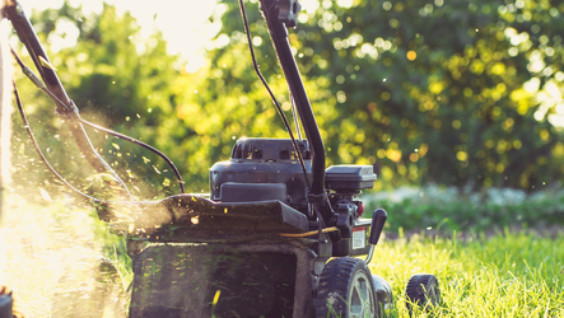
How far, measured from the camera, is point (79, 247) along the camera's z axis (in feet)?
8.85

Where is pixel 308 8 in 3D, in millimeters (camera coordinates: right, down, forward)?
(290, -1599, 8224)

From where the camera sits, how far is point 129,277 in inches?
106

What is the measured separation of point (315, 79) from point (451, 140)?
1583mm

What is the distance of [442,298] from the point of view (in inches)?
98.9

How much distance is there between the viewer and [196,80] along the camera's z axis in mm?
9021

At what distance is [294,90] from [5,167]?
0.75 meters

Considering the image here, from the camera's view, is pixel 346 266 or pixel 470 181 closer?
pixel 346 266

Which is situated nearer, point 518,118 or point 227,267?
point 227,267

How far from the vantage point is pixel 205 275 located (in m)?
2.16

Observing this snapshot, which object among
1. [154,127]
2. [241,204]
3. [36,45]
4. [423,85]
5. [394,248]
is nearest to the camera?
[241,204]

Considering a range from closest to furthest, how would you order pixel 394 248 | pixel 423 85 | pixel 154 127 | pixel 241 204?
pixel 241 204, pixel 394 248, pixel 423 85, pixel 154 127

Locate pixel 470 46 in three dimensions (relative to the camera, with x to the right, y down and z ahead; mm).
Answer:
(1953, -1168, 7892)

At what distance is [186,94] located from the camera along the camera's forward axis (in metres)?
9.36

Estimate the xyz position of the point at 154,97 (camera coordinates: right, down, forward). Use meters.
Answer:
(-2.08, -1.01, 12.86)

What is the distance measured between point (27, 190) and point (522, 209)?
524 centimetres

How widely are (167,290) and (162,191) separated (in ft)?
2.13

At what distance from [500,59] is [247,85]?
2.79 m

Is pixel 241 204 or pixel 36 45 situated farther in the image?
pixel 36 45

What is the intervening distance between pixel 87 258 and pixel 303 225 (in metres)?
0.77

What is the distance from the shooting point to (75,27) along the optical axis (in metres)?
33.0

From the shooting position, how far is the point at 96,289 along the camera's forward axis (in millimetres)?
2283

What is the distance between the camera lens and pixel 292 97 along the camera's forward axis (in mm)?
2155
